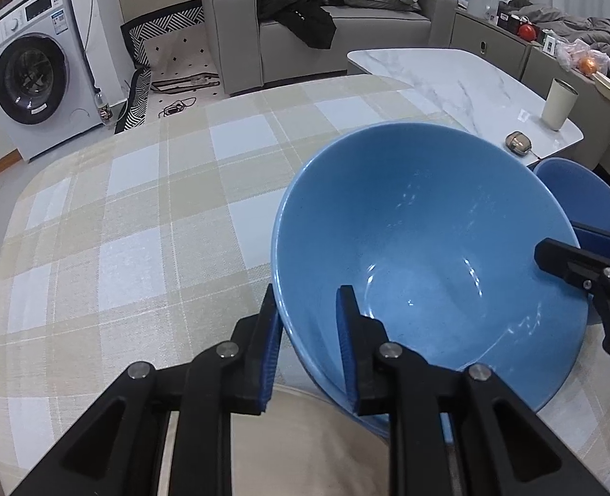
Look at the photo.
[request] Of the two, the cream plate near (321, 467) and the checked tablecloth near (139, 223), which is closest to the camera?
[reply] The cream plate
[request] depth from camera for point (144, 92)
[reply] 167.9cm
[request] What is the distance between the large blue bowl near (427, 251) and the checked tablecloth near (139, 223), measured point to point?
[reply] 31.9cm
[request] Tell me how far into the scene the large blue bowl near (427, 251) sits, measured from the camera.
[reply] 22.3cm
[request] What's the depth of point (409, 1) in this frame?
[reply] 140.8cm
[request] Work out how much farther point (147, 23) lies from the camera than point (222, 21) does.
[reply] 39.3cm
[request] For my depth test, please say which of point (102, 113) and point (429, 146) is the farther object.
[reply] Point (102, 113)
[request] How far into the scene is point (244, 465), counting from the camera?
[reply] 17.8cm
